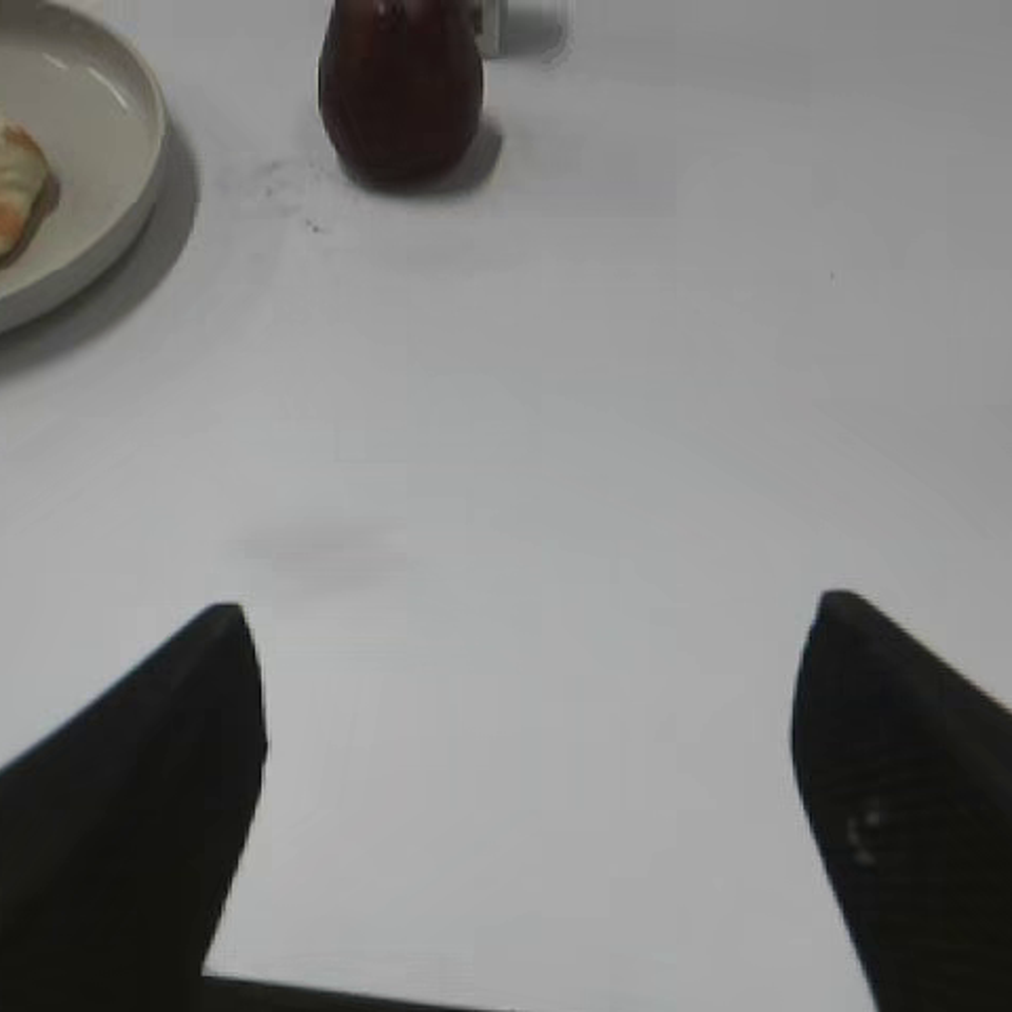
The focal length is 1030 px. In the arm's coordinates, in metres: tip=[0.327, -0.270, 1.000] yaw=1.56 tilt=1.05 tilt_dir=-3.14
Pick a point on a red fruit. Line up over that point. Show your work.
Red fruit: pixel (401, 87)
Going straight down, the gripper lands at: (549, 1004)
Gap right in the image ≈ -0.054 m
Gap up in the image ≈ 0.343 m
Image right, in the arm's axes = (cos(yaw), sin(yaw)) = (cos(1.56), sin(1.56)) = (0.011, 1.000)
Image up, in the arm's axes = (-sin(yaw), cos(yaw)) = (-1.000, 0.011)
Move = gap right × image right + gap up × image up = -0.054 × (0.011, 1.000) + 0.343 × (-1.000, 0.011) = (-0.344, -0.050) m
New position = tip + move = (0.327, -0.270) + (-0.344, -0.050) = (-0.017, -0.320) m
Distance to move = √((-0.344)² + (-0.050)²) = 0.348 m
Lined up before moving (within 0.02 m)? 0.348 ≥ 0.02, so no
